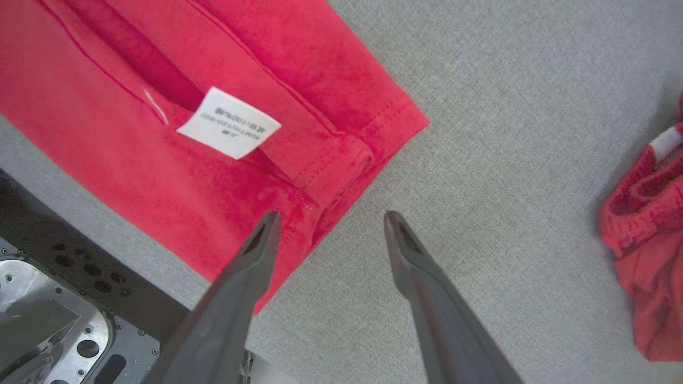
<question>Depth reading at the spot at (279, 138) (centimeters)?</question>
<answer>Roughly 10.9cm.</answer>
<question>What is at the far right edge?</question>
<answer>It is a crumpled piece of red fabric with a small white patch.</answer>
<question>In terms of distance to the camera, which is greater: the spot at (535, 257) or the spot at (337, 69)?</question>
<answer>The spot at (535, 257).</answer>
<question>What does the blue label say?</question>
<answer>The label is white, not blue, and its small print is hard to read.</answer>
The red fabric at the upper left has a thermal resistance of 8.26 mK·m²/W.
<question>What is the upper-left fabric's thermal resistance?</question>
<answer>8.26 mK·m²/W</answer>
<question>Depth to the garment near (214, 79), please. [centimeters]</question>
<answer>Roughly 10.5cm.</answer>
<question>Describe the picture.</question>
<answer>A robot's dark gripper fingers hang over a grey surface with red fabric items, one bearing a white label, and a metal mechanical part at the lower left.</answer>
